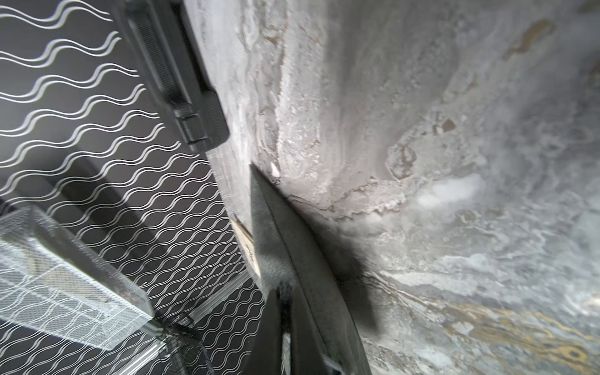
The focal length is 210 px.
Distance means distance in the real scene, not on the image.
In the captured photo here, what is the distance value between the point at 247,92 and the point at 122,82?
1.129 ft

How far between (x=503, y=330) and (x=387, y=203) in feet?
0.285

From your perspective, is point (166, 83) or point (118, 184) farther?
point (118, 184)

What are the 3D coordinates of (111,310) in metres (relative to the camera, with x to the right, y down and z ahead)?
(-0.410, 0.273, 0.480)

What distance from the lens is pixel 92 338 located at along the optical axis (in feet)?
1.589

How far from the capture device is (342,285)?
0.253m

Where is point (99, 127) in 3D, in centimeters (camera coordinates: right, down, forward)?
(-38.2, -10.4, 41.9)

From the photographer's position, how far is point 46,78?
346 mm

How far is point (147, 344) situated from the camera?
33.47 inches

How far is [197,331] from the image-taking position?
2.835 feet

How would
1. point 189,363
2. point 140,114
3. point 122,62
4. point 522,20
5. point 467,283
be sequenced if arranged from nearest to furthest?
point 522,20, point 467,283, point 122,62, point 140,114, point 189,363

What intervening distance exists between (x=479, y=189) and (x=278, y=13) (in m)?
0.153

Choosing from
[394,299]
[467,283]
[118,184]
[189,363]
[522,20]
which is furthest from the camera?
[189,363]

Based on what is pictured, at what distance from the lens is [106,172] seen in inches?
18.32

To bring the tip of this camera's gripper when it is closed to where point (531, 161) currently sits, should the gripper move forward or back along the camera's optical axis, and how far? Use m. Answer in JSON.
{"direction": "back", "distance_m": 0.017}

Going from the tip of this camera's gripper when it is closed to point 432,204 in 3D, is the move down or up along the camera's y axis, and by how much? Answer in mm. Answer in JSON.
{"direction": "up", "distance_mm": 40}

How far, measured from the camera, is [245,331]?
0.905m

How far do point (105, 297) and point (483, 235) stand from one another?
0.640 metres

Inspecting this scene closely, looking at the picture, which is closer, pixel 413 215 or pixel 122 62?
pixel 413 215

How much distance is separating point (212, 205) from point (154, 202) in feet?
0.548

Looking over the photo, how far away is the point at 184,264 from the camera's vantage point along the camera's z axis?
2.513 ft

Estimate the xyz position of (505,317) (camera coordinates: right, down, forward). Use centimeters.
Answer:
(11.6, 6.8, 11.3)

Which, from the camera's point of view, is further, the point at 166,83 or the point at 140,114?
the point at 140,114

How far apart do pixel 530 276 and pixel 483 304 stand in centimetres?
3.5

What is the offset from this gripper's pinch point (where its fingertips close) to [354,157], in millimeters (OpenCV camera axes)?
(44, -68, 50)

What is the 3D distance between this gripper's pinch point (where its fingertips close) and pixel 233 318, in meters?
1.023

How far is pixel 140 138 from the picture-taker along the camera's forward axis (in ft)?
1.546
